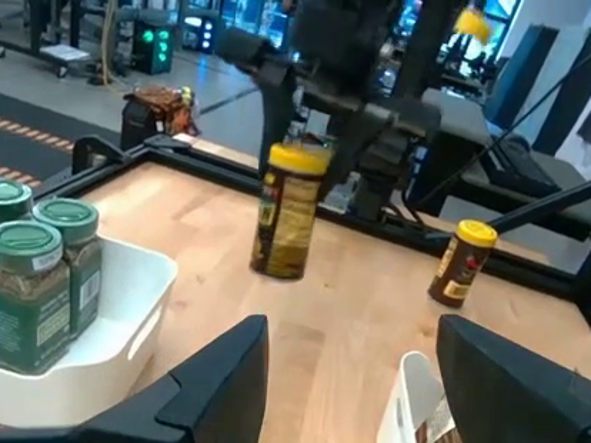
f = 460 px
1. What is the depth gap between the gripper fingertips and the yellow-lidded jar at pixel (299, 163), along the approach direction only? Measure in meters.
0.258m forward.
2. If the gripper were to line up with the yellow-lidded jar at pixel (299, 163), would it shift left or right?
Confirmed: left.
